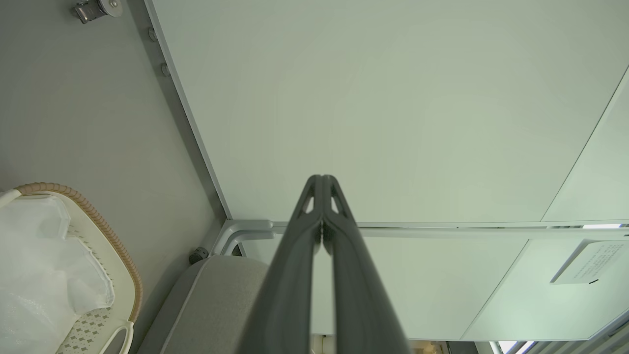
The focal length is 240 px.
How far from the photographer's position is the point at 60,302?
363 millimetres

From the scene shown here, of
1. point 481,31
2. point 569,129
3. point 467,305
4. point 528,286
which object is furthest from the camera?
point 467,305

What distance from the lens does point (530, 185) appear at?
28.07 inches

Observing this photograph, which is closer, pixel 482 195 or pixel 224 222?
pixel 482 195

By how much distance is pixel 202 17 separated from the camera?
0.531 meters

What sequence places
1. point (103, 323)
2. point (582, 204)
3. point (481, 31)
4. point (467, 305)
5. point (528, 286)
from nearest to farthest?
1. point (103, 323)
2. point (481, 31)
3. point (582, 204)
4. point (528, 286)
5. point (467, 305)

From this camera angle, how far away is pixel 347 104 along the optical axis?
2.054 feet

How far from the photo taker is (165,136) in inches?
26.77

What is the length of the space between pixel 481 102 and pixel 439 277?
0.783m

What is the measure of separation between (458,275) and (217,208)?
1038 millimetres

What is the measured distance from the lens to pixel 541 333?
4.241 ft

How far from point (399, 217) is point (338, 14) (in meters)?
0.657

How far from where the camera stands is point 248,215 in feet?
2.981

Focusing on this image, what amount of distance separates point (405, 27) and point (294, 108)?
12.39 inches

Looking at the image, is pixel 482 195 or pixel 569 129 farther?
pixel 482 195

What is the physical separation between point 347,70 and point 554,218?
2.774 feet

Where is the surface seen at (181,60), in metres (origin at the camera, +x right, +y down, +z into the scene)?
(-0.332, -0.271, 0.589)

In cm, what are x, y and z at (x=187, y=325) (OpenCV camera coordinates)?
(-29.5, 36.2, 54.3)

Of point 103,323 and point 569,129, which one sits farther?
point 569,129

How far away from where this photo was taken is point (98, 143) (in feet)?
1.586

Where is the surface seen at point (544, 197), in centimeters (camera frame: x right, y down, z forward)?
(72.9, 9.2, 74.0)

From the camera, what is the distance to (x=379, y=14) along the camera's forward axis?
50.1 cm

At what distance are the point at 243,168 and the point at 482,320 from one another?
142.5cm
